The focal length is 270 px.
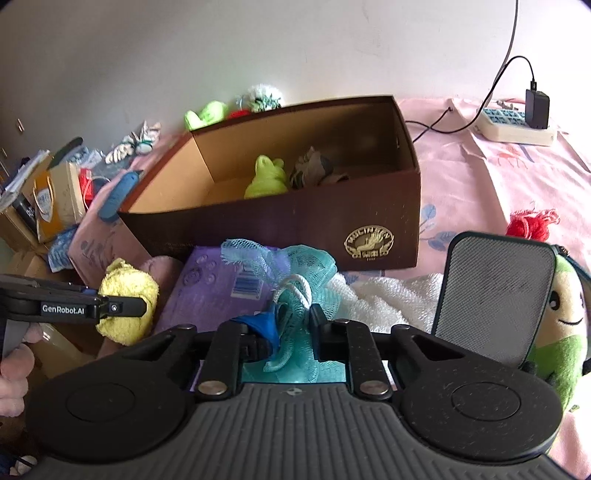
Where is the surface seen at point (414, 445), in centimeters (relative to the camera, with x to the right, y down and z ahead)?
(2.2, 3.8, 3.7)

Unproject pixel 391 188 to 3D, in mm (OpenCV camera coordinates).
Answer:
(70, -38, 192)

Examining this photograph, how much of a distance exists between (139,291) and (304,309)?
0.18 m

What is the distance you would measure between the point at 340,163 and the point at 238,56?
1.454 ft

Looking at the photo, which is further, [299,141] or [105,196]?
[105,196]

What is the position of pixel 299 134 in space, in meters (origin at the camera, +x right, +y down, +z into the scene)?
(0.006, -0.156, 0.387)

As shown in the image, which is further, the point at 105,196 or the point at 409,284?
the point at 105,196

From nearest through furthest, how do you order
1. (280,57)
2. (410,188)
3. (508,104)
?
(410,188), (508,104), (280,57)

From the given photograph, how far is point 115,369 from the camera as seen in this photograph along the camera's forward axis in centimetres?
5.4

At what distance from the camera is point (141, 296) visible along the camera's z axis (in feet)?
0.73

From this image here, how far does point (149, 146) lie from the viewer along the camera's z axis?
74.7cm

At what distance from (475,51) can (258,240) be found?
2.148 ft

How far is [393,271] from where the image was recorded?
26.0 cm

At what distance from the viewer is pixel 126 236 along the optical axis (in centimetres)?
44.7

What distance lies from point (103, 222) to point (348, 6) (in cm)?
76.2

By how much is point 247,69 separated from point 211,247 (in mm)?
563

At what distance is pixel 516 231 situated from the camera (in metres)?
0.21

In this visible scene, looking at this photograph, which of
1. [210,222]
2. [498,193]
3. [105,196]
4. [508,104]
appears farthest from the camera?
[105,196]

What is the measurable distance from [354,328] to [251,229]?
160 millimetres

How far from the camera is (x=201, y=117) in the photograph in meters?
0.61

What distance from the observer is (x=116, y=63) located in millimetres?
605

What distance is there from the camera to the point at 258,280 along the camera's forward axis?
0.731 feet

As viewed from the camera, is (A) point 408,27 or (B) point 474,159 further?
(A) point 408,27
